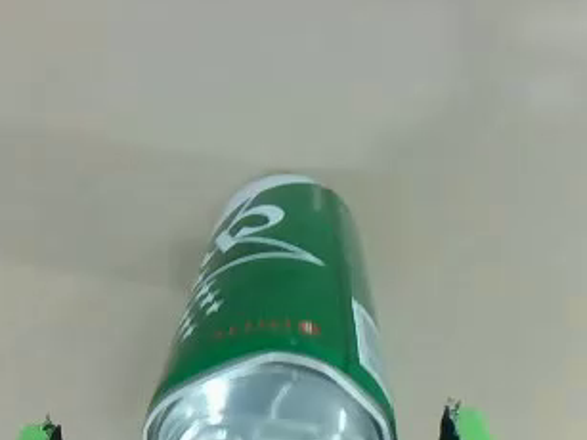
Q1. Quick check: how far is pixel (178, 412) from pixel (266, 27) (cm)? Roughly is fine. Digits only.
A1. 14

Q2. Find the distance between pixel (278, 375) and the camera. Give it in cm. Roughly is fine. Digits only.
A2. 12

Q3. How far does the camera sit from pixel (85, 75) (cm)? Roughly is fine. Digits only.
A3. 23

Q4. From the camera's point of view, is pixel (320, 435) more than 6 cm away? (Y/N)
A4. Y

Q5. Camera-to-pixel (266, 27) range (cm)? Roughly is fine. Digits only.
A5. 22

